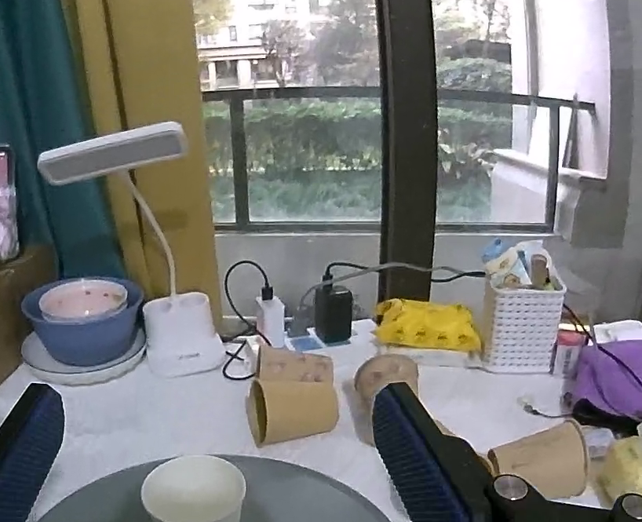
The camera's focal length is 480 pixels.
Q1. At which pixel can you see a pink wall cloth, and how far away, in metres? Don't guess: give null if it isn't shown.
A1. null

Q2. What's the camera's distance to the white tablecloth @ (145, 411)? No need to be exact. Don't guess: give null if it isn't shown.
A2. 0.5 m

